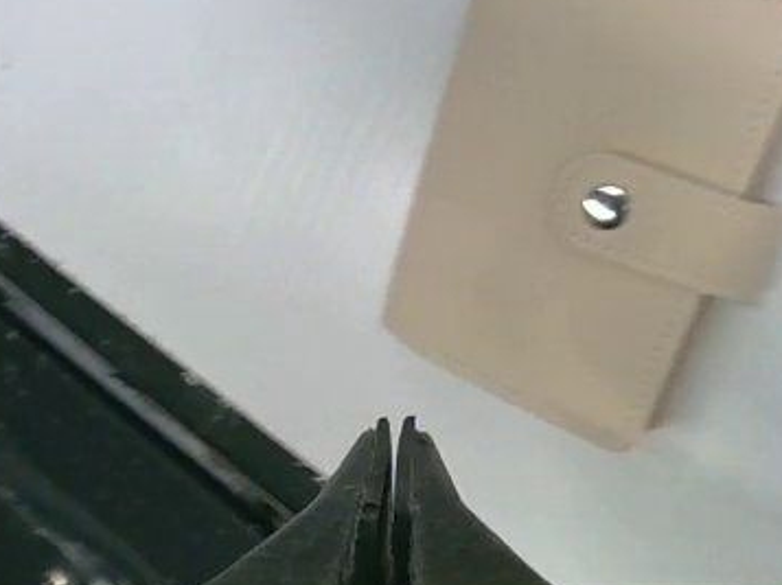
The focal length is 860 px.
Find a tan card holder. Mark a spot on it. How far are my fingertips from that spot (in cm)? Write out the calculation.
Where the fingertips would meet: pixel (395, 453), depth ≈ 14.9 cm
Tan card holder: pixel (627, 77), depth ≈ 19.1 cm
Forward = object depth - fingertip depth = 19.1 - 14.9 = 4.2 cm
Right of the fingertips ≈ 5.0 cm
Down from the fingertips ≈ -7.8 cm
Distance = √(forward² + right² + down²) = √(4.2² + 5.0² + (-7.8)²) = 10.2 cm
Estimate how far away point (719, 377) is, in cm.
20.3
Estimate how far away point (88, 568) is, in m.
0.320
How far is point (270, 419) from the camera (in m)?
0.269
